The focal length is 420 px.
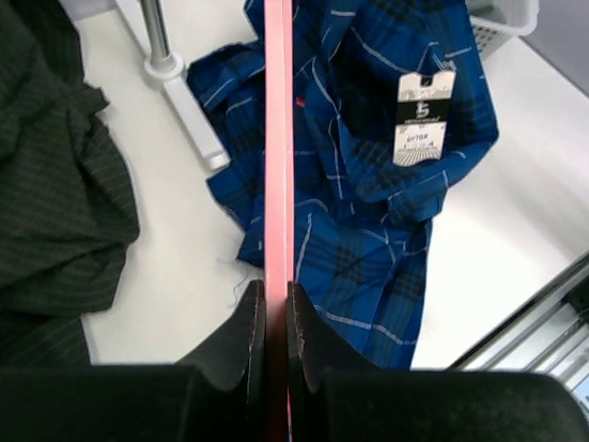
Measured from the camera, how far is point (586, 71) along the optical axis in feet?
2.46

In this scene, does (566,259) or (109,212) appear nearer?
(109,212)

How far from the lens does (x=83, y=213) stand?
40.3 cm

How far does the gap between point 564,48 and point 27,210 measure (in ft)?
2.91

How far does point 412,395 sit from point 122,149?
56.7cm

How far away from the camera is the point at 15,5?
0.54m

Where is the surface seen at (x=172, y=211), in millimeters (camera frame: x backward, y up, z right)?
(-506, 11, -149)

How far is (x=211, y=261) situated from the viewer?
48.3 centimetres

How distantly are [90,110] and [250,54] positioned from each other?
21.6cm

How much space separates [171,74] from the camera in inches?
22.59

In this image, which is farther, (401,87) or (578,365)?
(578,365)

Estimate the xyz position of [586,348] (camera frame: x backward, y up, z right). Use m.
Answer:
(-0.494, -0.152, 0.348)

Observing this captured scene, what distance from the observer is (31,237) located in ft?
1.25

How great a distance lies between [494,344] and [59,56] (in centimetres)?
67.1

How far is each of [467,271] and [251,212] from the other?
0.915 ft

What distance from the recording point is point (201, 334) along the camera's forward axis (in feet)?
1.45

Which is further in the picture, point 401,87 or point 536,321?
point 536,321

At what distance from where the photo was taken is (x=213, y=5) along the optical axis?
2.254 ft

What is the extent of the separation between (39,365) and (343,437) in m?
0.43

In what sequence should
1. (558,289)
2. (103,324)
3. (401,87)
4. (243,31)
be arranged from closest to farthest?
1. (401,87)
2. (103,324)
3. (558,289)
4. (243,31)

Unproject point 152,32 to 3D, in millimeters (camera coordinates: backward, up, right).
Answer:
(-522, 235, -178)

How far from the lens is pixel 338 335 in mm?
93

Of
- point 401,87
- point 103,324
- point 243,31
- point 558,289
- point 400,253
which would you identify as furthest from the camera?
point 243,31
